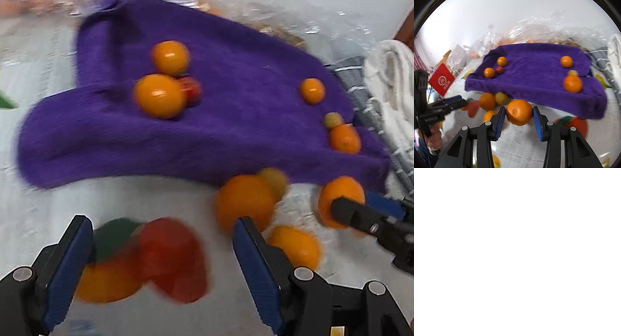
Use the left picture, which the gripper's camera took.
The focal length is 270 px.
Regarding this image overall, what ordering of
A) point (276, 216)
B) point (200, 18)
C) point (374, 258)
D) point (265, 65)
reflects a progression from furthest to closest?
1. point (265, 65)
2. point (200, 18)
3. point (374, 258)
4. point (276, 216)

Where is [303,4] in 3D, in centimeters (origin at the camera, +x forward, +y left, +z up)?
(34.8, -16.3, 24.9)

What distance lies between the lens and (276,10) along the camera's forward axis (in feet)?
1.13

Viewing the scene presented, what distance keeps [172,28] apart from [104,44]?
0.13 metres

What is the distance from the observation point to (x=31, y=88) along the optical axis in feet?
0.54

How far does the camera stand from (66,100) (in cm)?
12.8

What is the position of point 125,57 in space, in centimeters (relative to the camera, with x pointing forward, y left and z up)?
(22.3, 7.2, 10.1)

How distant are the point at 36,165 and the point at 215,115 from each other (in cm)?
14.9

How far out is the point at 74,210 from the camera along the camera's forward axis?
135 mm

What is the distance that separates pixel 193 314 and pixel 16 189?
4.75 inches

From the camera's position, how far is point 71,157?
0.13 meters

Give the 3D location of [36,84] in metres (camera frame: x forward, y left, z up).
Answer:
(0.167, 0.128, 0.063)

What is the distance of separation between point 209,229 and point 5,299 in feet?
0.42

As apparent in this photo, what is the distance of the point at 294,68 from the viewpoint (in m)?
0.37

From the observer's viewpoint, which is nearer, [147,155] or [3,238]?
[3,238]

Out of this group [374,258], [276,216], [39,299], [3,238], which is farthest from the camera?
[374,258]

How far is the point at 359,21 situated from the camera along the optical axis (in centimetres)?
40.4

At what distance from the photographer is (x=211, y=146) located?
0.17 m

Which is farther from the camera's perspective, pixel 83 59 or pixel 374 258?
pixel 374 258

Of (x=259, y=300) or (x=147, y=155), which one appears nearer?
(x=259, y=300)

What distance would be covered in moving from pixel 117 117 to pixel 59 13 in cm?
18.7

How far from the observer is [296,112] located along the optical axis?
29.8 cm

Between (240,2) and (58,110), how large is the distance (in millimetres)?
308
